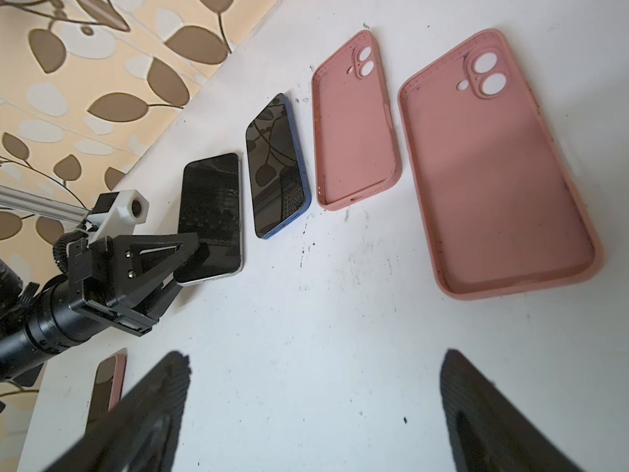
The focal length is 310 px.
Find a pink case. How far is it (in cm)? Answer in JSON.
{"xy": [510, 232], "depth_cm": 16.3}
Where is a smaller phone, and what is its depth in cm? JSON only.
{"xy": [109, 371], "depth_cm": 42.2}
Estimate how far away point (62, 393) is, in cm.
55.0
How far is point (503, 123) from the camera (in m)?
0.182
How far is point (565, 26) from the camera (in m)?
0.179
